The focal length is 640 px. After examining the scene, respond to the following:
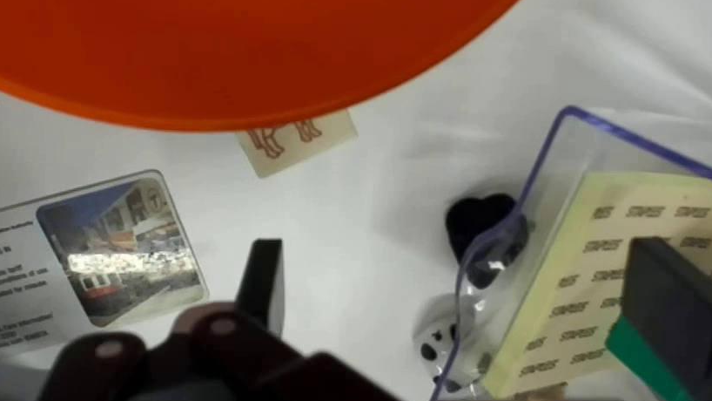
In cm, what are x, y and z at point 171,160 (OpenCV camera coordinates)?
(-6.0, -1.3, 20.4)

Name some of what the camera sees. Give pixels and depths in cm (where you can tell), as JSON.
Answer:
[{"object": "card", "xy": [123, 252], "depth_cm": 21.7}, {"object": "clear box", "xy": [681, 161]}, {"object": "black heart", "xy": [474, 223], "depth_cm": 22.0}, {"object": "black-spotted white toy", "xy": [439, 345], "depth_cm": 23.8}]

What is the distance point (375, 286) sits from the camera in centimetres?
23.9

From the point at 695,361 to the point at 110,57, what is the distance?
14.2 centimetres

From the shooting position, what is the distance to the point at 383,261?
9.22 inches

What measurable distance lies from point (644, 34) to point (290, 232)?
0.437 ft

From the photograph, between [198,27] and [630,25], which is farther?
[630,25]

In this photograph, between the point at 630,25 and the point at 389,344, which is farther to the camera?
the point at 389,344

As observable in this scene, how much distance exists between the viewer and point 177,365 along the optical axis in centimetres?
11.3

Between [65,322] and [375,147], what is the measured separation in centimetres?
12.7

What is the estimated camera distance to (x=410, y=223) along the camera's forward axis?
0.748 ft

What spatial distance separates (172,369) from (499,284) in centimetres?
15.6

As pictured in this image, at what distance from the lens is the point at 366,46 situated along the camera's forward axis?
142 mm

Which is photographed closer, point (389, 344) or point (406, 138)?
point (406, 138)

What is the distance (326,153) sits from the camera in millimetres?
210

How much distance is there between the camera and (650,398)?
0.939 feet

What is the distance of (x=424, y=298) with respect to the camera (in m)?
0.245

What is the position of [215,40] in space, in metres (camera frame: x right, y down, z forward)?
(-0.035, -0.040, 0.156)
